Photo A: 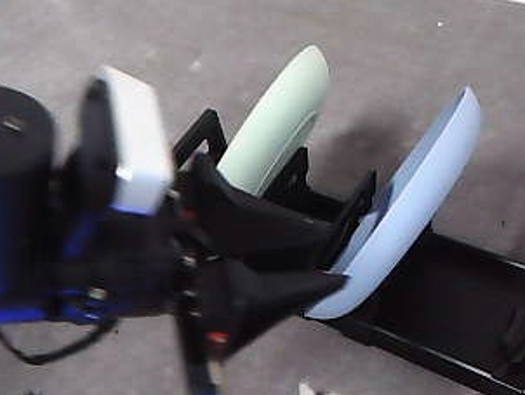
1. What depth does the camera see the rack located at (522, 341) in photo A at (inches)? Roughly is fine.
23
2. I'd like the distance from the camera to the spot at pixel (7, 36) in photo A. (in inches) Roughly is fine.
38
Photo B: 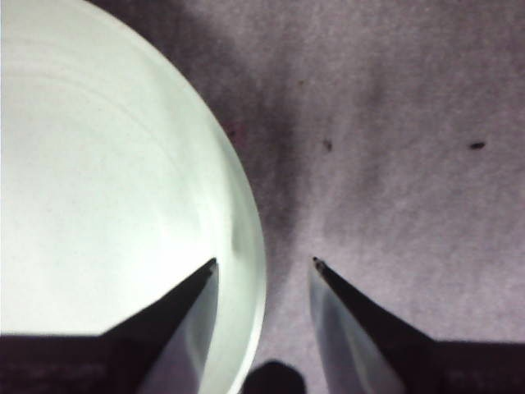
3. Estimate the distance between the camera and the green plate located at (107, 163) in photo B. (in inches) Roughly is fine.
6
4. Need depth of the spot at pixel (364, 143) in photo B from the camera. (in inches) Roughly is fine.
6
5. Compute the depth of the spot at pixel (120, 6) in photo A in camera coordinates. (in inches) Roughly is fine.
38
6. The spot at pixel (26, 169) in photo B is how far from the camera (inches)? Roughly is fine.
6
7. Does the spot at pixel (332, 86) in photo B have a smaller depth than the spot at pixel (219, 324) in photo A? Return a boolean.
True
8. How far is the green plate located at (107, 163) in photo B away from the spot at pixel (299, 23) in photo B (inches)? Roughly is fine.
4
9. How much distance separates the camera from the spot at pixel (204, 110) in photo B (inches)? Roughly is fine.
5
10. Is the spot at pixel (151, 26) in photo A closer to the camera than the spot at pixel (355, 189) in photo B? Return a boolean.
False
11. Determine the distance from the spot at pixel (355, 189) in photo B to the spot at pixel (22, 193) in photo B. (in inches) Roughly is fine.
6
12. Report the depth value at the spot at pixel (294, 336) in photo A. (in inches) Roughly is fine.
25
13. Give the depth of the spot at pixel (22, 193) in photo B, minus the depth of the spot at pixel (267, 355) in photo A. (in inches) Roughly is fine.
-18
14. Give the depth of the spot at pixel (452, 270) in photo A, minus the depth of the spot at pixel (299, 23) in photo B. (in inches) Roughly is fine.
20
